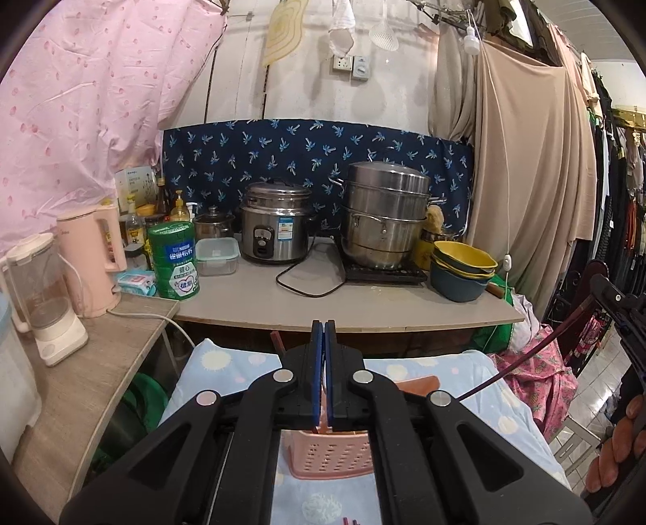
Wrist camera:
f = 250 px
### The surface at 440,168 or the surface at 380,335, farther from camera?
surface at 440,168

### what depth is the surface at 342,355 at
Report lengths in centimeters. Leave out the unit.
9.6

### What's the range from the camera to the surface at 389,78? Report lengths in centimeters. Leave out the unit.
92.6

